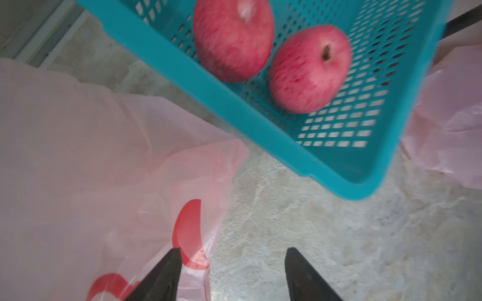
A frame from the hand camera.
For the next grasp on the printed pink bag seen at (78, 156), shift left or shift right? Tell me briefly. Left!
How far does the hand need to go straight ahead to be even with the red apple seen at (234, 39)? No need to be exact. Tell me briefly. The red apple seen at (234, 39): 4 inches.
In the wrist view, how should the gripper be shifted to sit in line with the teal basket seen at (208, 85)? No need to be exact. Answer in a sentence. I'd say 1 inch to the left and 3 inches up.
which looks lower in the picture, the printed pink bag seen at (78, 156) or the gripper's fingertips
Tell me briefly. In the picture, the gripper's fingertips appear lower than the printed pink bag seen at (78, 156).
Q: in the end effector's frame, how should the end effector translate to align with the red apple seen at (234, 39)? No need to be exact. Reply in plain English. 0 inches to the left and 4 inches up in the gripper's own frame.
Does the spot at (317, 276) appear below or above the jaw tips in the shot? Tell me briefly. In the shot, the spot at (317, 276) is below the jaw tips.
